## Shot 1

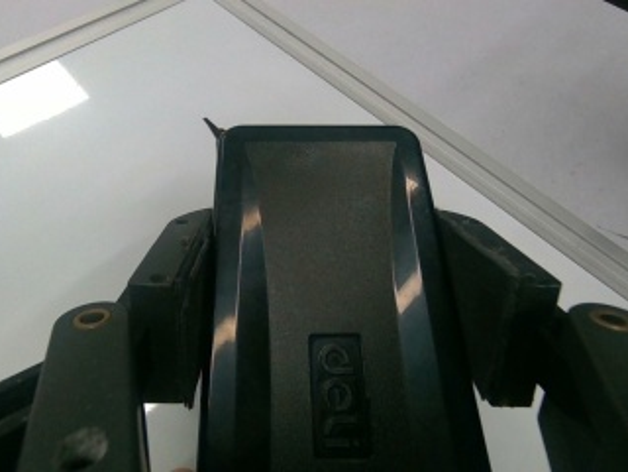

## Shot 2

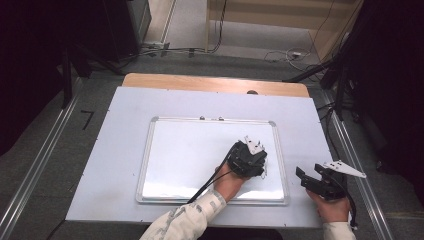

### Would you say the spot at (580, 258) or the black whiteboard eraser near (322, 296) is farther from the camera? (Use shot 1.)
The spot at (580, 258).

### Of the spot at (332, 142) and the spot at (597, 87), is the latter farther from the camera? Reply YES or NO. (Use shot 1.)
YES.

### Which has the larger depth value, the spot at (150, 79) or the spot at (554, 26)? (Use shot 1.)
The spot at (554, 26).

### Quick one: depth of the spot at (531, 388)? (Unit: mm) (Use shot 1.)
73 mm.

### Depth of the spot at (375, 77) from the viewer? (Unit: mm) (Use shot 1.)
215 mm.

